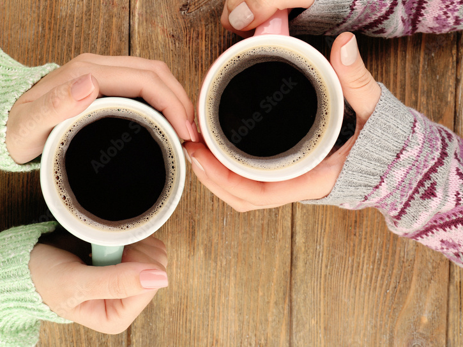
gripper opening for the cup rim located at <73, 218>	3.3 inches
width of the white coffee cup located at <285, 163>	3.3 inches
the cup rim located at <73, 218> range from camera	12.4 inches
